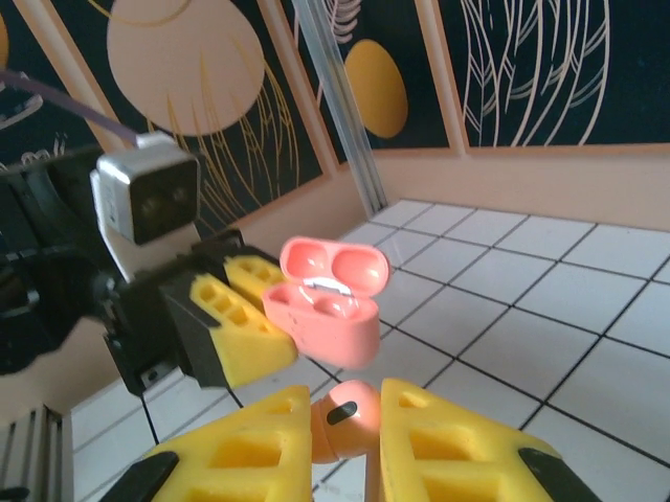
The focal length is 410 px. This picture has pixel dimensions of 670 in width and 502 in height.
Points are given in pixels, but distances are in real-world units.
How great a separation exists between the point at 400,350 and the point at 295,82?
57.0 cm

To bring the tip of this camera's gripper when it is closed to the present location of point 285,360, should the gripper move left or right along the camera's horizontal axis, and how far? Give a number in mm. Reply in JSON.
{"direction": "left", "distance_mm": 25}

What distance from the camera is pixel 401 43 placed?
668 mm

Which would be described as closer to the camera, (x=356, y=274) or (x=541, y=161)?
(x=356, y=274)

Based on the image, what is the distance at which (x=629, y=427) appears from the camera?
1.038 ft

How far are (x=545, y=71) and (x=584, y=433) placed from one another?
421 mm

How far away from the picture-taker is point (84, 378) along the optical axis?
2.269 ft

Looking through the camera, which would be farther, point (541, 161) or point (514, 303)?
point (541, 161)

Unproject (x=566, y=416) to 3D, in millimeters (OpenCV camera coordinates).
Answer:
(194, 135, 342)

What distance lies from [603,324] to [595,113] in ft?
0.84

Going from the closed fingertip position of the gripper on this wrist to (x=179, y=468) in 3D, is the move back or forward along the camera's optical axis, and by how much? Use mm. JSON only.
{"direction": "back", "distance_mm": 34}

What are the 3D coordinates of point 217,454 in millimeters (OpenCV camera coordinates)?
(-19, 32, 66)

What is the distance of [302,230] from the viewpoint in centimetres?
86.3

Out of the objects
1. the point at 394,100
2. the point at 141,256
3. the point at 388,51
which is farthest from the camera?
the point at 394,100

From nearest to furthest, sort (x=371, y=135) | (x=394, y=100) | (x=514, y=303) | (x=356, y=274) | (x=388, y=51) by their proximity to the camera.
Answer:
1. (x=356, y=274)
2. (x=514, y=303)
3. (x=388, y=51)
4. (x=394, y=100)
5. (x=371, y=135)

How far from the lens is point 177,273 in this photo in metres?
0.23

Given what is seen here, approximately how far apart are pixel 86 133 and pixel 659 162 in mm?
774

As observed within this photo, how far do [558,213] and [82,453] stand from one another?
2.387 feet

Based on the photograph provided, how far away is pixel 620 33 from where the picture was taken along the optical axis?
1.418ft

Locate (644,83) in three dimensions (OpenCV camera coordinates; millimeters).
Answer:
(331, -184, 438)

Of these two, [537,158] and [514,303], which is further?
[537,158]

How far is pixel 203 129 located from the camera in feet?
2.38

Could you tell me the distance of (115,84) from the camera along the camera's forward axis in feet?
2.10

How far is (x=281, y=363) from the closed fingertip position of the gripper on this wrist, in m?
0.10

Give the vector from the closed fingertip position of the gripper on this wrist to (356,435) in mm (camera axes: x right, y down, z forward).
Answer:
(2, 2, -9)

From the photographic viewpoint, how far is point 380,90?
2.505 feet

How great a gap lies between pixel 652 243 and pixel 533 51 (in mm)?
274
